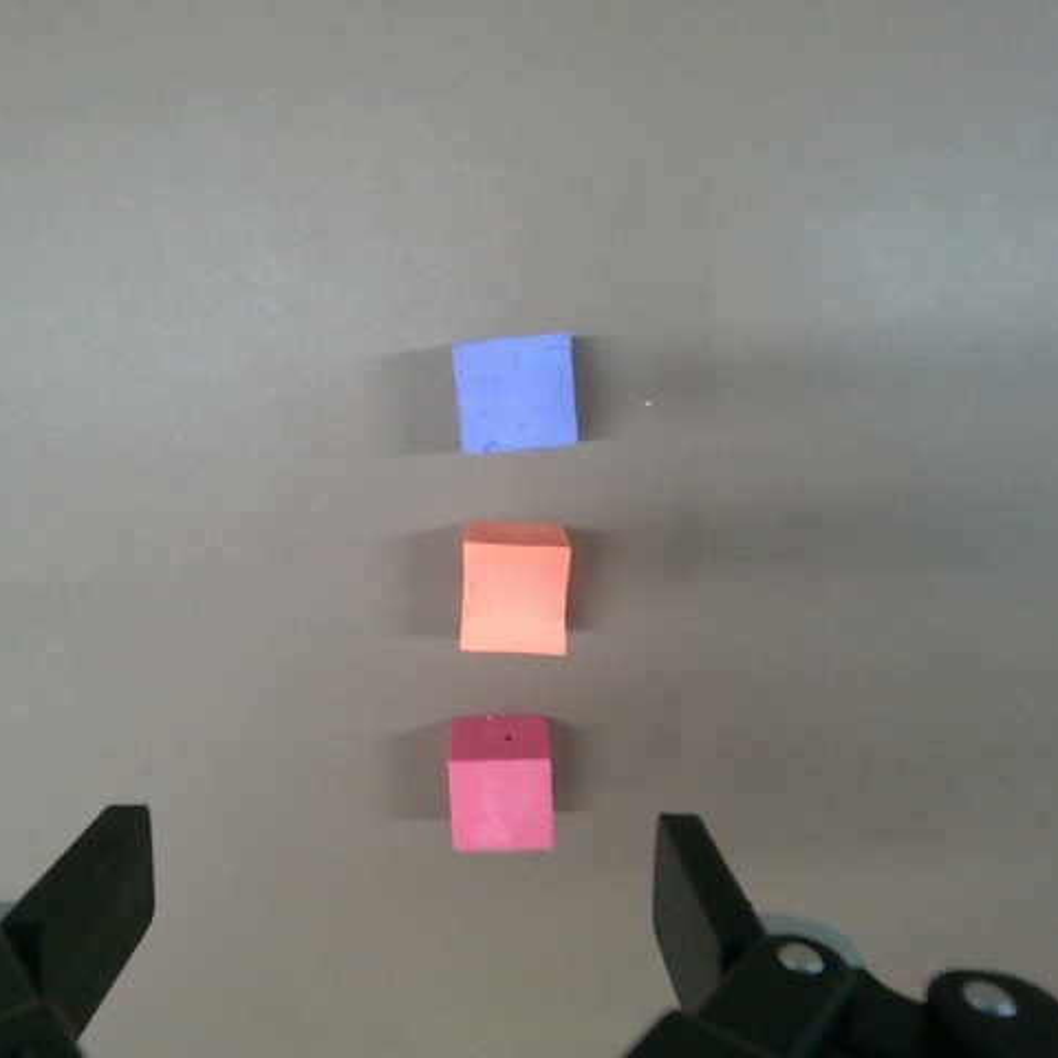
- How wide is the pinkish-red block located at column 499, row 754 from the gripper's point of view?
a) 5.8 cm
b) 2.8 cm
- a
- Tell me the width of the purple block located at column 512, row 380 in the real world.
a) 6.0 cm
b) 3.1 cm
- a
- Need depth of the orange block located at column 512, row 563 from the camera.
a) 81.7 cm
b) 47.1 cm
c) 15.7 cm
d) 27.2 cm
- b
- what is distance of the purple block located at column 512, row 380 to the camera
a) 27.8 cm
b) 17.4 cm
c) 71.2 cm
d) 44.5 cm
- d
